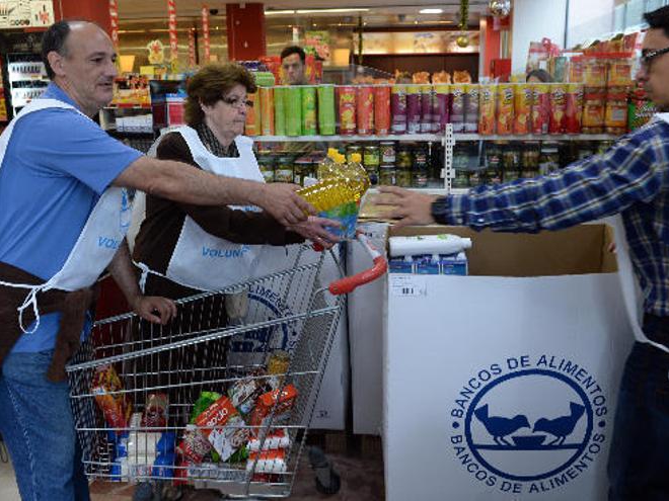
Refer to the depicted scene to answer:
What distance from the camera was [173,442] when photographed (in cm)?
220

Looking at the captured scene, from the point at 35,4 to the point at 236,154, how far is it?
8.09 m

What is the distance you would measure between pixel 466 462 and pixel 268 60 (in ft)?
16.7

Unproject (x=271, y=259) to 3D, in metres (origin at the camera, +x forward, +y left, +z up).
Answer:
(3.00, 0.28, -0.04)

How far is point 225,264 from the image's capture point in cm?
269

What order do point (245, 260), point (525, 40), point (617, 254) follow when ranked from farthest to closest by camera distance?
point (525, 40) → point (245, 260) → point (617, 254)

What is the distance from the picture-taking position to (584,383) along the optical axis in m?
2.15

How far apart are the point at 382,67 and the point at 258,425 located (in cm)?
2012

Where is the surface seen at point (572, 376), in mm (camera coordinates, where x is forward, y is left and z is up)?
(2150, -755, -399)

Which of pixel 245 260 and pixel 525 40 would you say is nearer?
pixel 245 260

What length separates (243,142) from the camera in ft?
9.67

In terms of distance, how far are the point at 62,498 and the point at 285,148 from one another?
2999mm

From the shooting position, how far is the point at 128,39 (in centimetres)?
2081

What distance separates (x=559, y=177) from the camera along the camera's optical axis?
171 cm

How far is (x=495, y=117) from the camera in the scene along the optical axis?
3.98 meters

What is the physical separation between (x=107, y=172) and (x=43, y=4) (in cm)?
898

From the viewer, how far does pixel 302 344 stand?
2.43 meters

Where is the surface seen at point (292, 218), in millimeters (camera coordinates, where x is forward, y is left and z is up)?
(1960, 121, 93)

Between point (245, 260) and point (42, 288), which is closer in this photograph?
point (42, 288)

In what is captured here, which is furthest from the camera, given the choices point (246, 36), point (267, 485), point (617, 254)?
point (246, 36)

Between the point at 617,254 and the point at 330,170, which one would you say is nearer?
the point at 617,254

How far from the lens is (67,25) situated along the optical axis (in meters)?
1.98

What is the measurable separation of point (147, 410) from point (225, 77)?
4.35 feet
